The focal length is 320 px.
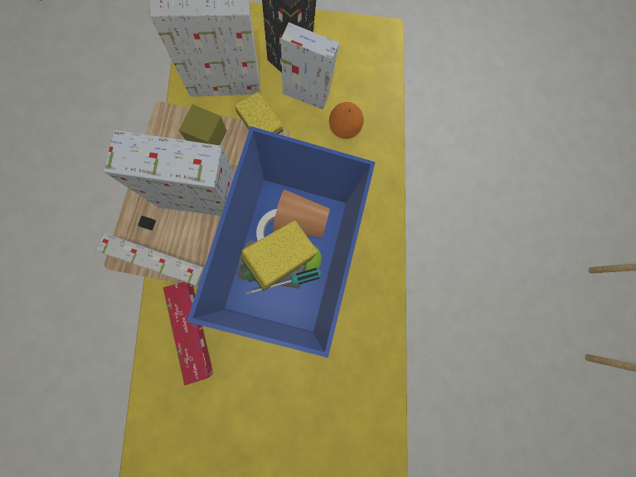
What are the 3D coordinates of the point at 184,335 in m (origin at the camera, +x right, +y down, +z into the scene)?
(-0.252, 0.183, 0.601)

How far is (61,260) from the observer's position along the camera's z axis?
1235 millimetres

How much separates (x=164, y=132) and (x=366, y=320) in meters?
0.599

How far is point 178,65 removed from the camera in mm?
625

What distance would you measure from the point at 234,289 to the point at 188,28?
1.566ft

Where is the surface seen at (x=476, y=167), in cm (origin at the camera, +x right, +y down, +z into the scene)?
(72.6, -32.7, 146.3)

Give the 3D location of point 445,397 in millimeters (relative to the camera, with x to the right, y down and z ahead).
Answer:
(514, 642, 1279)

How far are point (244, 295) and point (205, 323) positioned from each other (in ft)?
0.725

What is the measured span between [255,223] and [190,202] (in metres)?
0.140

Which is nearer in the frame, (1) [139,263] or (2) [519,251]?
(1) [139,263]

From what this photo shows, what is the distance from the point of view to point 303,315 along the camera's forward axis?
0.660m

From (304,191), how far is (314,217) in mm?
137

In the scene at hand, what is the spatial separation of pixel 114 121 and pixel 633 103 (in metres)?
2.456

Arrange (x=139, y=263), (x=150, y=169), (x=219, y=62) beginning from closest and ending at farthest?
1. (x=150, y=169)
2. (x=139, y=263)
3. (x=219, y=62)

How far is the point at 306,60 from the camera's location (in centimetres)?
61.2

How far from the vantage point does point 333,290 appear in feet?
1.713

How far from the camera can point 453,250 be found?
1.386m

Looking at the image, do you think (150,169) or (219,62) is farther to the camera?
(219,62)

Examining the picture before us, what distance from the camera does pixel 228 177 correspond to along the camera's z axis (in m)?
0.569

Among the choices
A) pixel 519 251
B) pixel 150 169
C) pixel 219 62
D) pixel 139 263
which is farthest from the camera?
pixel 519 251

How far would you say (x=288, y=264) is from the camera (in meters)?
0.479

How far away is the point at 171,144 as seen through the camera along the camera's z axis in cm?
48.9

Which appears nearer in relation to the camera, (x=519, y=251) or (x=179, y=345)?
(x=179, y=345)
